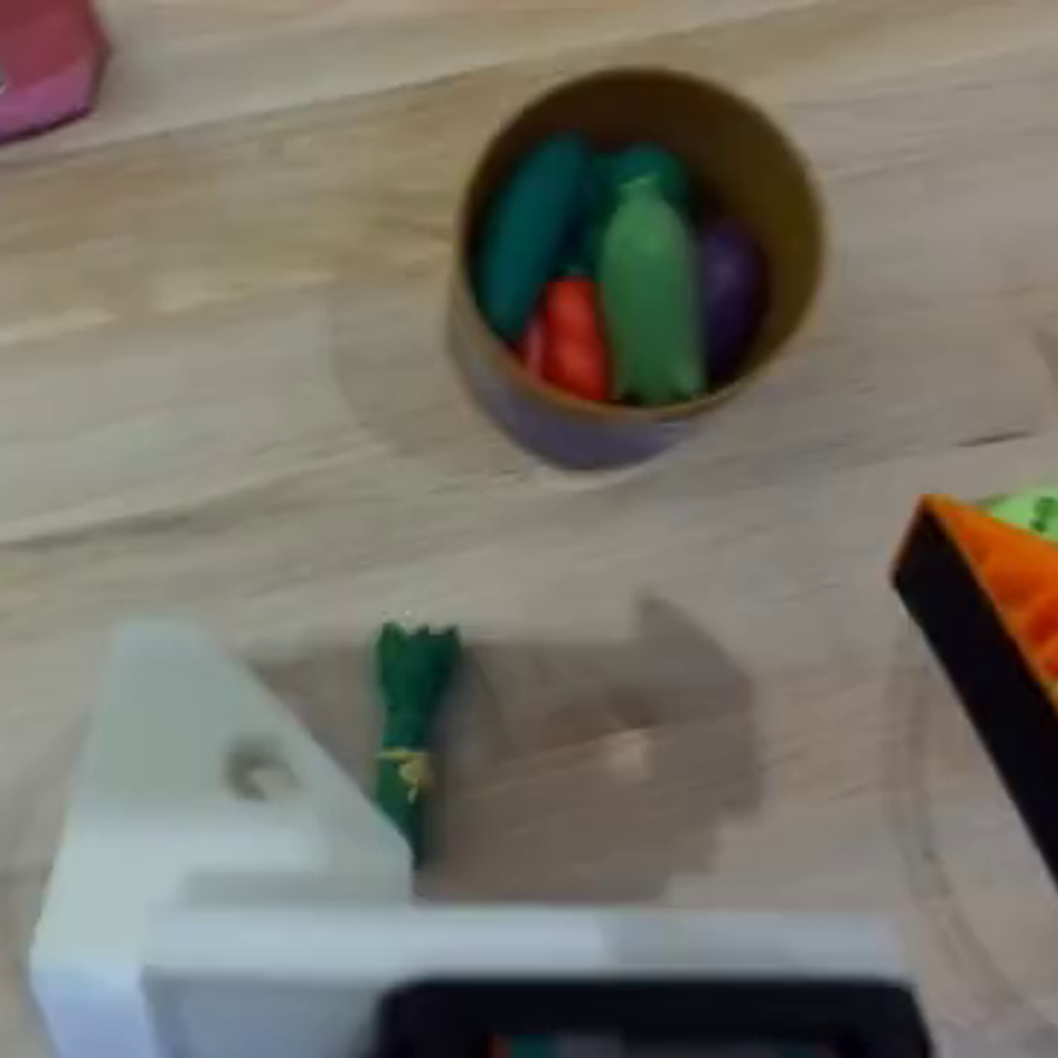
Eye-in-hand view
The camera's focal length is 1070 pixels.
Would you say the vegetable at pixel (x=539, y=195) is wider than 8cm?
Answer: no
Give the true size of the vegetable at pixel (x=539, y=195) along its longest axis. Use centimetres. Roughly is fine. Reply in plain English.
Answer: close to 9cm
Say the depth of the vegetable at pixel (x=539, y=195). Use centimetres. Roughly is fine. Reply in plain English.
Answer: Roughly 44cm from the viewpoint.
